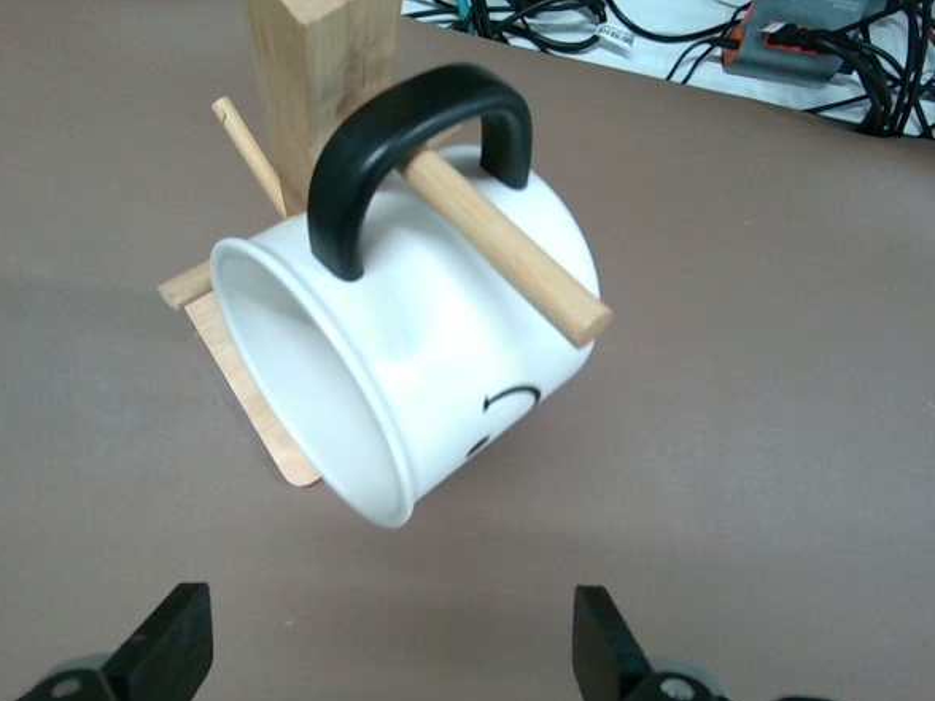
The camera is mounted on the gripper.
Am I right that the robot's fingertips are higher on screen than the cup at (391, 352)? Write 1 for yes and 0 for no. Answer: 0
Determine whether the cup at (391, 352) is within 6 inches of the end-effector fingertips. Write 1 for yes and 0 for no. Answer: 1
